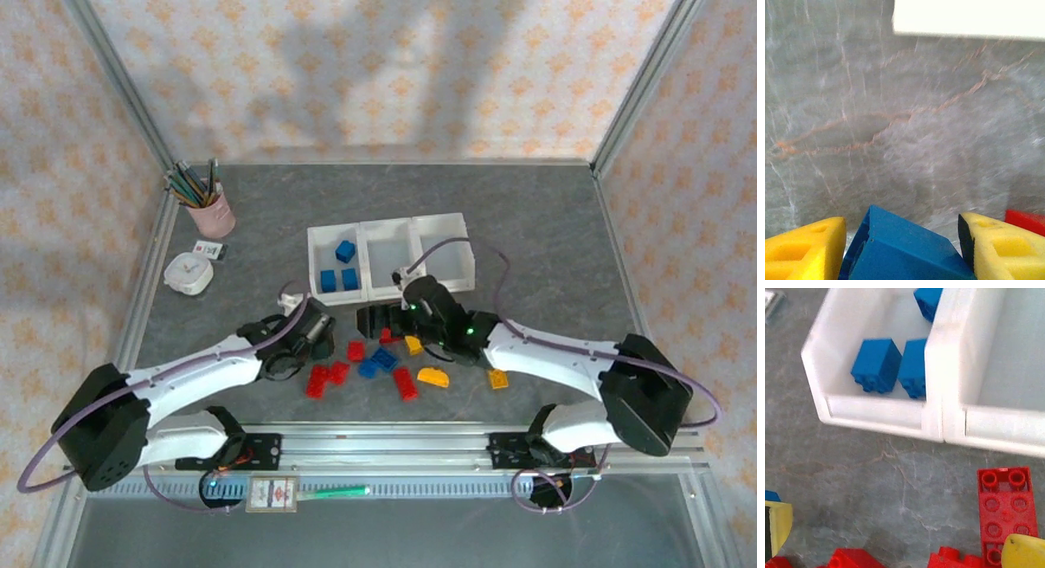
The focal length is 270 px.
Lining my fingers up with the containers at (881, 414) takes a sideways move of 1.1 centimeters to the right.
In the pointing direction, the distance still to close between the jaws and the containers at (881, 414) is 13.6 centimeters.
